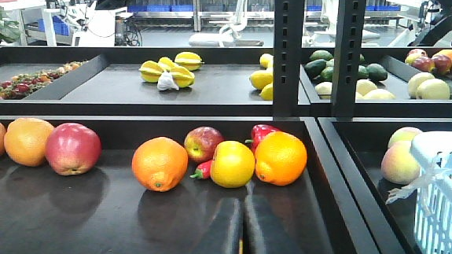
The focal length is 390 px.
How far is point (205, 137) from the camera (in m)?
0.752
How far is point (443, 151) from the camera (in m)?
0.519
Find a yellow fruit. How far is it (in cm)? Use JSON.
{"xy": [232, 163], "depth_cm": 65.7}
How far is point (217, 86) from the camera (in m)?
1.324
